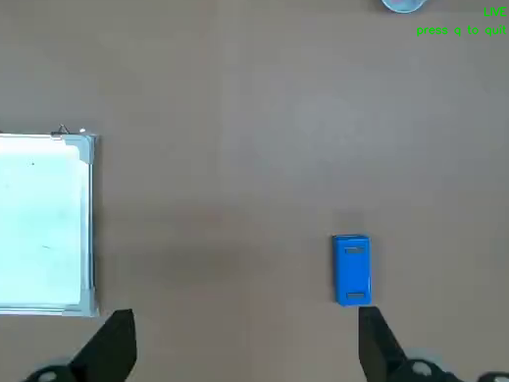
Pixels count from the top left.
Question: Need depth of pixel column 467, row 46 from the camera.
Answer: Approximately 594 mm

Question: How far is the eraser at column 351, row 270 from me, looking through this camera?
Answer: Approximately 598 mm

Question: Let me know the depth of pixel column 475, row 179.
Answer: Approximately 611 mm

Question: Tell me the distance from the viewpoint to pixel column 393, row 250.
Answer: Approximately 625 mm

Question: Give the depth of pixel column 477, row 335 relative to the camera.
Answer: Approximately 632 mm

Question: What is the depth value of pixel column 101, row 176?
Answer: Approximately 632 mm

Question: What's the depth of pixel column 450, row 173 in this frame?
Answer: Approximately 611 mm

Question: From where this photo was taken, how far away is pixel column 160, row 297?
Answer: Approximately 645 mm

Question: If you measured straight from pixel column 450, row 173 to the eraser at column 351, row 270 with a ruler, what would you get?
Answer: Approximately 231 mm

